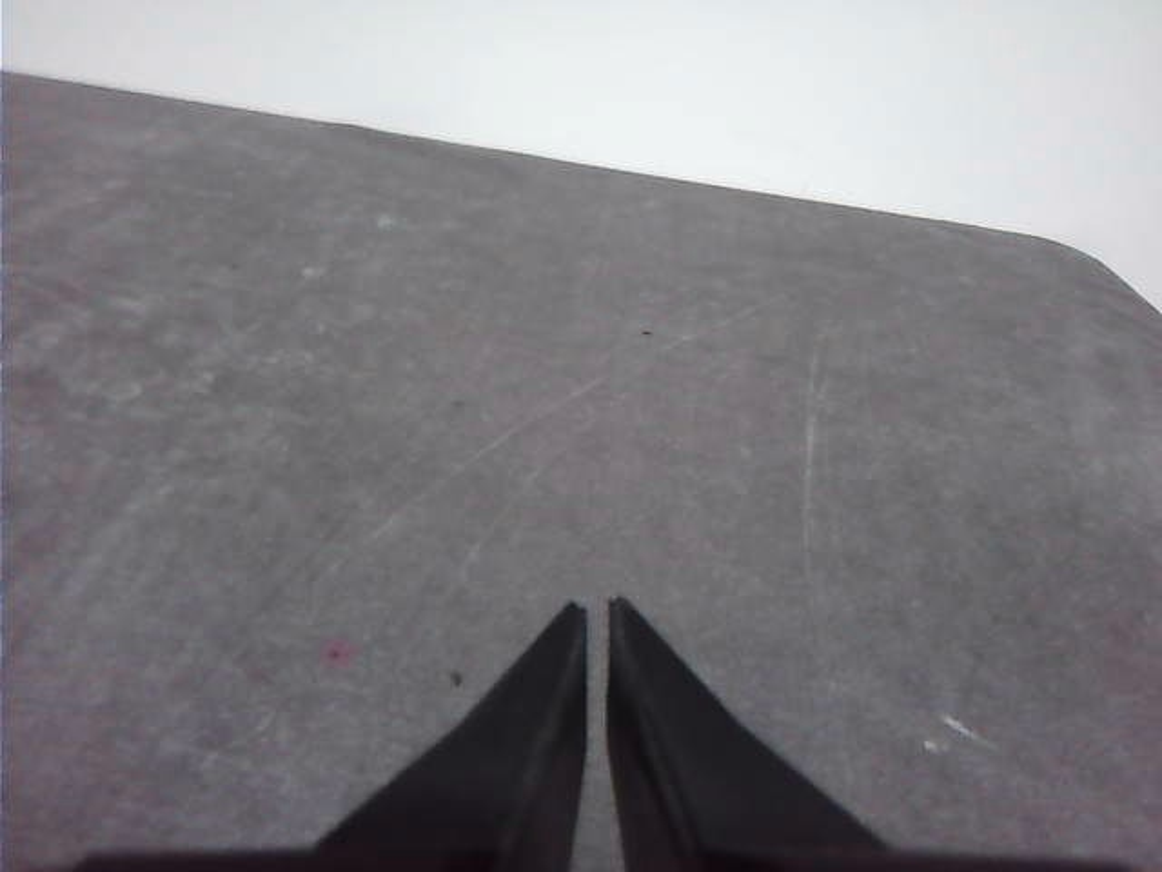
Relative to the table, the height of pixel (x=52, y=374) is 0 centimetres.
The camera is 20 centimetres above the table.
